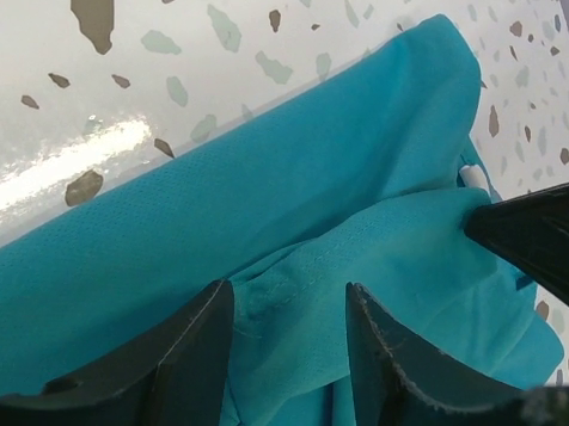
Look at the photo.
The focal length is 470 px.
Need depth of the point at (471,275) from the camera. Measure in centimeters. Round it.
22 cm
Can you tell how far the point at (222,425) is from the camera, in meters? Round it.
0.16 m
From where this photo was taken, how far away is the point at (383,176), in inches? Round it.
8 in
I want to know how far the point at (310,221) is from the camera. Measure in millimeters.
197 mm
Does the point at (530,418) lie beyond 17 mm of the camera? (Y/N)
Y
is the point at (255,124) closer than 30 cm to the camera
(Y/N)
Y
